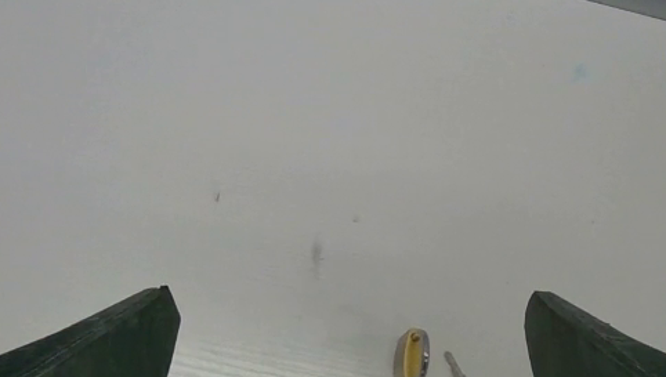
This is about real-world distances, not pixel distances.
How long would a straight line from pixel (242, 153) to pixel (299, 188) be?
4.5 cm.
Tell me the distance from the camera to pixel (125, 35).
44.1 cm.
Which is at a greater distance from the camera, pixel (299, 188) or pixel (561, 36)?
Pixel (561, 36).
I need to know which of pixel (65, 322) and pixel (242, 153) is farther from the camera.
Pixel (242, 153).
